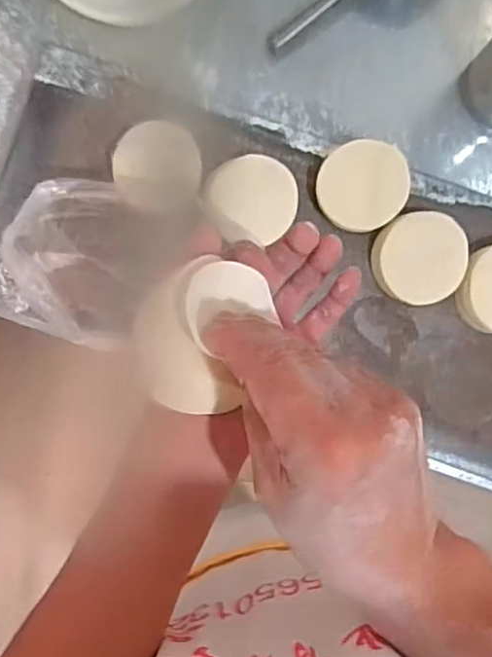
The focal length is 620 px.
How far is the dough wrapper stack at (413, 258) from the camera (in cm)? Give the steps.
Opposite edges: (369, 258), (469, 258)
Physical span ~ 9.9 cm
Apparent span = 469 - 369 = 100 px
Distance = focal length * physical span / apparent span = 620 * 9.9 / 100 = 61.4 cm
